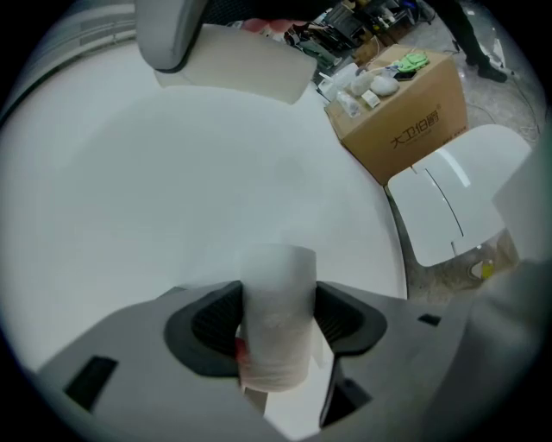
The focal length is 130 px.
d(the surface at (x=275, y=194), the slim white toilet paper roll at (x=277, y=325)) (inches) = 8
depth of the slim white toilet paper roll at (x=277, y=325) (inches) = 3
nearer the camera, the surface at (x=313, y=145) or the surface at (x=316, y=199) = surface at (x=316, y=199)
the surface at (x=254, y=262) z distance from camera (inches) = 3
